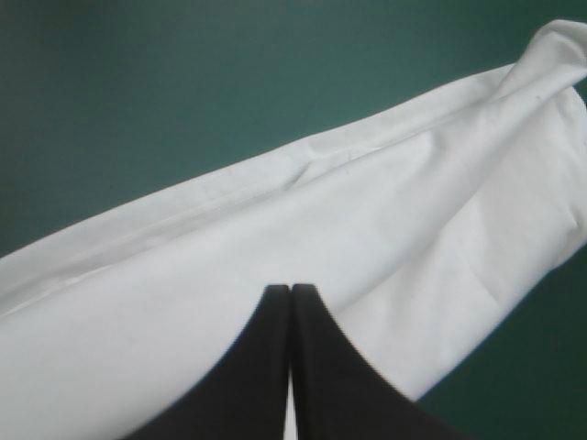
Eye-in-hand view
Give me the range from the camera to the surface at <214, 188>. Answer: Its depth is about 25.0 centimetres.
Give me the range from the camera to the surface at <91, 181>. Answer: Its depth is about 23.0 centimetres.
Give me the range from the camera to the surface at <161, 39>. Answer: Its depth is about 26.9 centimetres.
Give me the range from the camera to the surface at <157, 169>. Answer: Its depth is about 24.4 centimetres.
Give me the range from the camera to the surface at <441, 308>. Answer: Its depth is about 27.5 centimetres.
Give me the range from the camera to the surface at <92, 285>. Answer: Its depth is about 21.5 centimetres.
